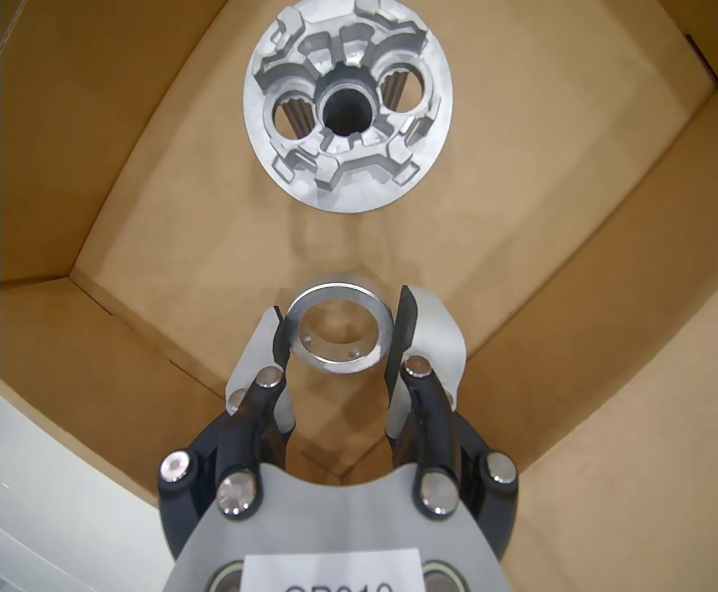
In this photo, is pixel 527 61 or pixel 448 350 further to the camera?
pixel 527 61

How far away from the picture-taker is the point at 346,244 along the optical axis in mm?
147

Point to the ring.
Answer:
[337, 329]

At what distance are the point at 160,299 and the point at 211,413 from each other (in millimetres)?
73

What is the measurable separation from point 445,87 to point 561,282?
121 mm

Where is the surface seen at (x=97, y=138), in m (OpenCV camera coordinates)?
(-0.106, -0.066, 0.104)

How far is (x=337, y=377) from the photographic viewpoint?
0.537ft

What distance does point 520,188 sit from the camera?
0.136 m

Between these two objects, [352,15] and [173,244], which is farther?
[173,244]

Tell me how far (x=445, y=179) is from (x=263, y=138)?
0.095 metres

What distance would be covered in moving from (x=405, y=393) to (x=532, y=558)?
0.324 feet

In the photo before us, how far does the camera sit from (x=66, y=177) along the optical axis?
103mm

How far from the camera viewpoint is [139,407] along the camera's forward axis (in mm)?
127

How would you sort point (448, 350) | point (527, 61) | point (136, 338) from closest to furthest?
point (448, 350)
point (527, 61)
point (136, 338)

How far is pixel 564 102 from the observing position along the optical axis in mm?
125

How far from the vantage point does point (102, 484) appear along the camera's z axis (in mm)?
190

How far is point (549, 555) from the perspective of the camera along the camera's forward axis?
0.332 ft

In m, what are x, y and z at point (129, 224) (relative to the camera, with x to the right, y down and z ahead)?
(-0.118, -0.038, 0.139)
